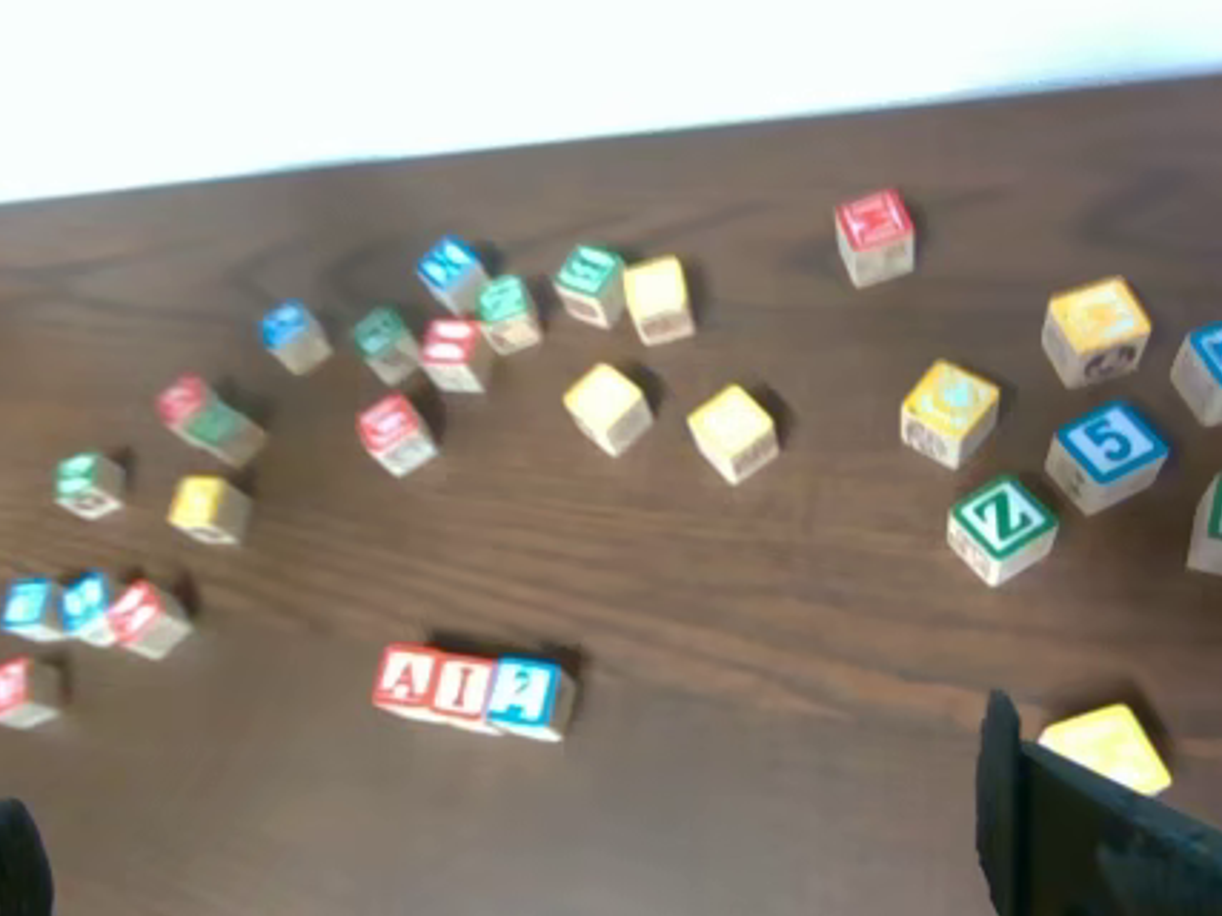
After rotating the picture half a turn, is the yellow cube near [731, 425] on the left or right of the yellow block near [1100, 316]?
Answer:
right
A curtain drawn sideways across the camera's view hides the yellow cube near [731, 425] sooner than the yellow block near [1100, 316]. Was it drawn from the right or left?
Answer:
left
